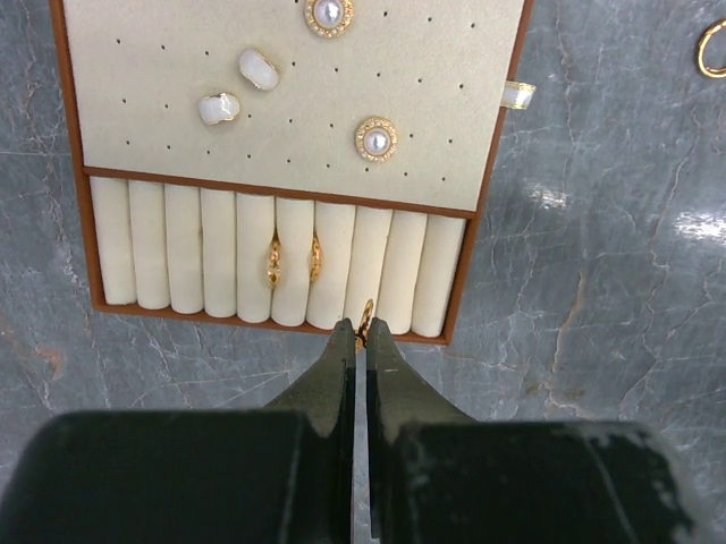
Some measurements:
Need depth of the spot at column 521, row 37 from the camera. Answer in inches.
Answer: Close to 5.8in.
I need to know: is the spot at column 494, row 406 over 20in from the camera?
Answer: No.
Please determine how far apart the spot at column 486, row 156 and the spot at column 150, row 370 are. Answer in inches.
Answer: 7.6in
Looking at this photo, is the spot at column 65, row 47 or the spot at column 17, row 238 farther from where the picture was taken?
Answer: Probably the spot at column 17, row 238.
